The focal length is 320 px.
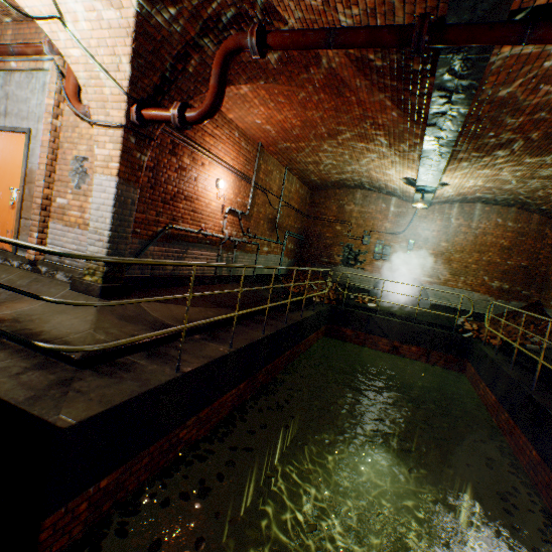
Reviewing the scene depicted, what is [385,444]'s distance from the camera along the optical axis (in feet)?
35.9

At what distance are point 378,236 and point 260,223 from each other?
566 cm

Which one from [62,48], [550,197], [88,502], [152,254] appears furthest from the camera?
[550,197]

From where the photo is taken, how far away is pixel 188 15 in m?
4.27

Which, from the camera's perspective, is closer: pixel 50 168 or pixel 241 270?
pixel 50 168

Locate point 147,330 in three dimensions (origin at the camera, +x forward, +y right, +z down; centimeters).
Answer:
(478, -186, 80)

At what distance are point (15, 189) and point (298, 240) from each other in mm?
9918

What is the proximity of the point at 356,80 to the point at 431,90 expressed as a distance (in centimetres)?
129

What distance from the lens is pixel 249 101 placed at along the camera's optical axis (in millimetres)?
6917

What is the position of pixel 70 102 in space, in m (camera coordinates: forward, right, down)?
(5.32, -3.28, -2.77)

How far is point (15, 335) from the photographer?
8.84 feet

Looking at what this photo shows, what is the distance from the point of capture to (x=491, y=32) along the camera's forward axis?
3.19m

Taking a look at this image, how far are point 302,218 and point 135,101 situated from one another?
385 inches

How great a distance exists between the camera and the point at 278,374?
7.59m

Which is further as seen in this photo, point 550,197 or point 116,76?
point 550,197

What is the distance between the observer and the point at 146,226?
597 centimetres

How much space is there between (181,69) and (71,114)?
2.17m

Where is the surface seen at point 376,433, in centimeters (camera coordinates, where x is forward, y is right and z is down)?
(1124, 357, 560)

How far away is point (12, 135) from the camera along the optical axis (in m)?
6.05

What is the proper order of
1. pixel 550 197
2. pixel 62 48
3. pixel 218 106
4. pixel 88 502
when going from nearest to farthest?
pixel 88 502 < pixel 218 106 < pixel 62 48 < pixel 550 197

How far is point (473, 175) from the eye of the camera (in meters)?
8.66

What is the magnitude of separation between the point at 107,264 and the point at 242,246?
4.68m

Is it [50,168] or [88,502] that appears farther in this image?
[50,168]
